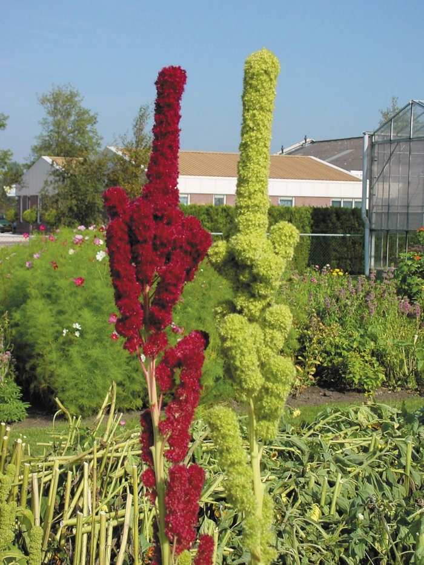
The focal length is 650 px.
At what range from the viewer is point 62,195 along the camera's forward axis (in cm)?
3109

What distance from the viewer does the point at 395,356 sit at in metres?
7.31

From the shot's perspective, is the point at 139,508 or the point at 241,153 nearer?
the point at 241,153

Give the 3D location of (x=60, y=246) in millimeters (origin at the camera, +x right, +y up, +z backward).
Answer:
(-1691, 398, -7195)

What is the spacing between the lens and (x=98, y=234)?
7.56 meters

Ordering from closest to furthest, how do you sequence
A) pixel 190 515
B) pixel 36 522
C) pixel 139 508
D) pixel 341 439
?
pixel 190 515, pixel 36 522, pixel 139 508, pixel 341 439

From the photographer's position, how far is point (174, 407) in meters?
1.69

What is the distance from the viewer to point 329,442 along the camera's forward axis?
3150mm

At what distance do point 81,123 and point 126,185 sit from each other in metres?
32.0

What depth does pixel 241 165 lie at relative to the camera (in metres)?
1.83

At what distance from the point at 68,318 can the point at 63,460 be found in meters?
3.36

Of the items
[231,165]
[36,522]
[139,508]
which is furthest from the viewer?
[231,165]

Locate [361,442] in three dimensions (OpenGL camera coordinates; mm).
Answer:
(748, -801, -3234)

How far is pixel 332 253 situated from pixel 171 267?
72.8 feet

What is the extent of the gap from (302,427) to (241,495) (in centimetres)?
193

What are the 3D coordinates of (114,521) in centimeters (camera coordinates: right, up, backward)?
(-37, -90, -244)

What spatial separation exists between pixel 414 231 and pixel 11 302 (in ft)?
47.5

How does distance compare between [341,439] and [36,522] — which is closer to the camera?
[36,522]

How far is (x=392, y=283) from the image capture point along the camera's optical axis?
927cm

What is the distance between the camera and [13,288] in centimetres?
699

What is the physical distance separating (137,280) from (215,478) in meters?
1.38

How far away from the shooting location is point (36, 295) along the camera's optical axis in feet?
20.5
